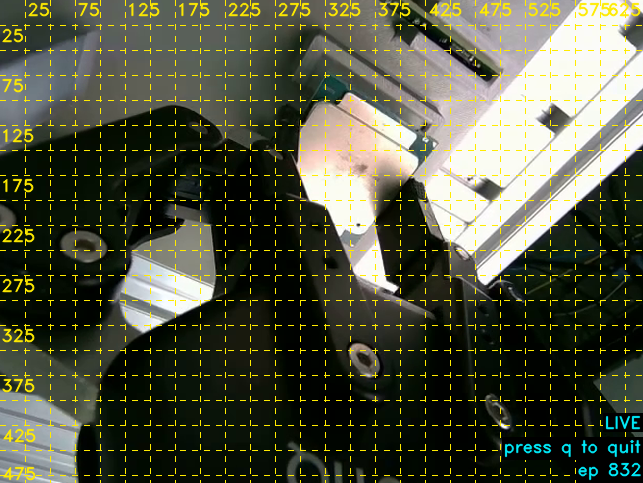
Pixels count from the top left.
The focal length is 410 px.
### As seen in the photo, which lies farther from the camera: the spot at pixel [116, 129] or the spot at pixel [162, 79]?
The spot at pixel [162, 79].

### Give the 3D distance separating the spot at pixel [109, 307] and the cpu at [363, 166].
Approximately 0.104 m.

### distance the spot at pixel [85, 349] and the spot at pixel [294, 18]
Approximately 0.130 m.

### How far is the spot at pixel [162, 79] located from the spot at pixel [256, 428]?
Approximately 0.142 m.

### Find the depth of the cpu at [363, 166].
Approximately 0.149 m.

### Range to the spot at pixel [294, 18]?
Approximately 0.145 m.

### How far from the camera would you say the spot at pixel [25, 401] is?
Approximately 0.290 m.

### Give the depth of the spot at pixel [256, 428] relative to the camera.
Approximately 0.059 m.

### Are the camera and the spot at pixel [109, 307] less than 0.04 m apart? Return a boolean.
False

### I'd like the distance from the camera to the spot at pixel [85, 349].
Approximately 0.061 m.

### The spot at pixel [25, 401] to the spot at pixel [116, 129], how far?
Approximately 0.297 m.

